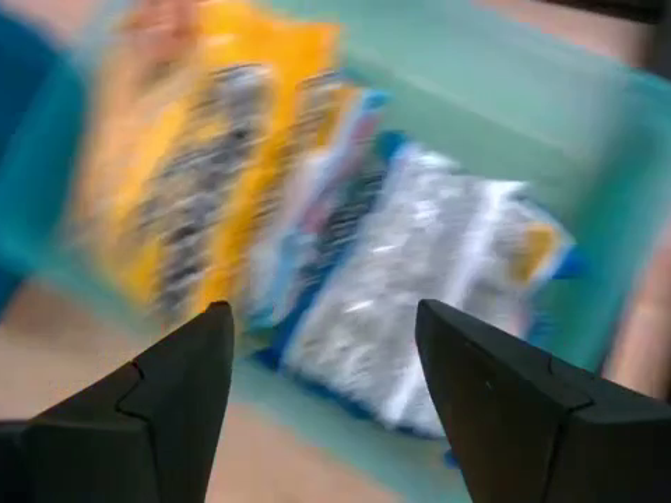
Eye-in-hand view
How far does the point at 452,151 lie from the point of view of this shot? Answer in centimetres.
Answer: The point at 452,151 sits about 25.0 centimetres away.
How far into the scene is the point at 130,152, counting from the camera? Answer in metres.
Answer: I'd say 0.163 metres.
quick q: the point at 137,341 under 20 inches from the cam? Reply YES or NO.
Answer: YES
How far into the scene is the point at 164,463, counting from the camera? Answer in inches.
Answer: I'd estimate 2.4 inches.
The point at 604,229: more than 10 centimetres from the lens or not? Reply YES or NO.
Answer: YES
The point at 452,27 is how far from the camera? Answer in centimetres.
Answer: The depth is 24.0 centimetres.
